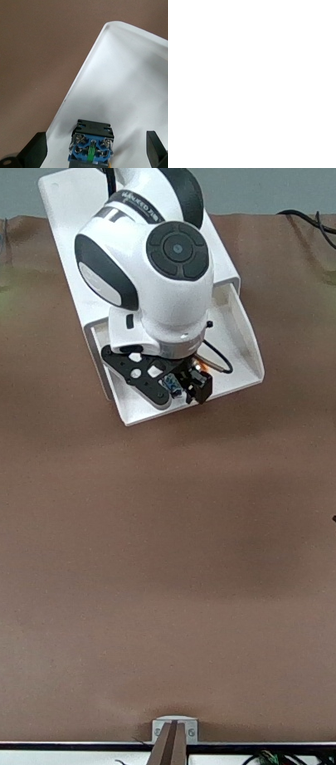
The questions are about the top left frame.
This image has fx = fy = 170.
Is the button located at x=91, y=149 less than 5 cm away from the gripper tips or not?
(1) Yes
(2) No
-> 1
